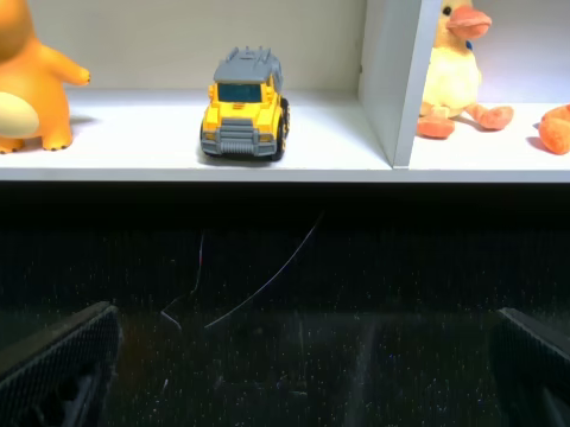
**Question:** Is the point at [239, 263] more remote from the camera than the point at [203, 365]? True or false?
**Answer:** true

